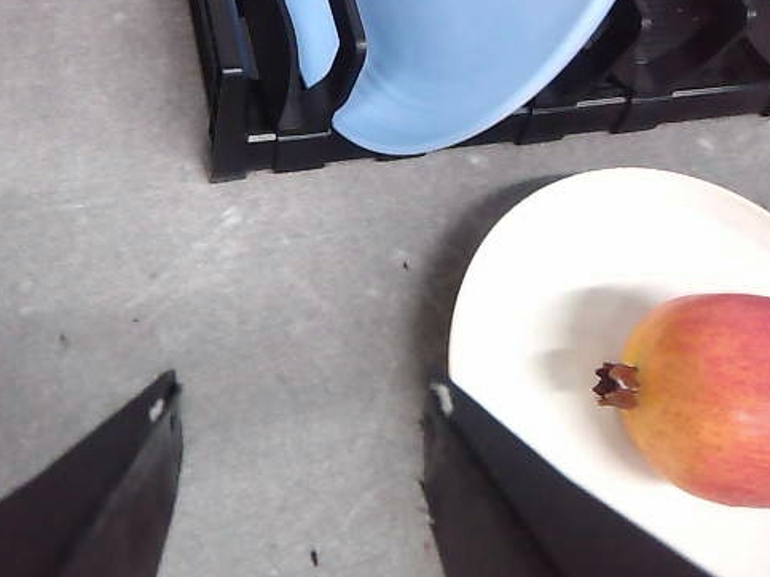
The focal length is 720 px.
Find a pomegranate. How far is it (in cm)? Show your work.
Position in the image: (700, 386)
Endpoints: (693, 297), (693, 493)
Apparent span = 493 − 297 = 196 px
Physical span ≈ 7.0 cm
Depth = focal length × physical span ÷ apparent span = 720 × 7.0 ÷ 196 = 25.7 cm
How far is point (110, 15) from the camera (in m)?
0.355
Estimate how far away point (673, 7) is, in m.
0.404
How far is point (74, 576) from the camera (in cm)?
7.4
